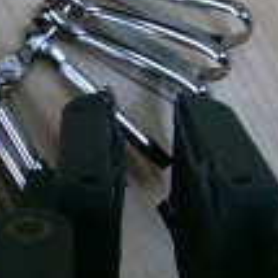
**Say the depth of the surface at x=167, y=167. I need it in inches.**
It's roughly 4.8 in from the lens.

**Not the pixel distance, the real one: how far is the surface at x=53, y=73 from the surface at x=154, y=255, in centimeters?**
The distance is about 4.4 cm.

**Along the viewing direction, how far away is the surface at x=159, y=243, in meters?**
I'd estimate 0.122 m.

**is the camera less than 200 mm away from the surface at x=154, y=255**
Yes

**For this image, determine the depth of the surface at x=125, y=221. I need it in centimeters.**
12.0 cm or so.

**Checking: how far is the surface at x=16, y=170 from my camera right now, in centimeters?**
11.3 cm.

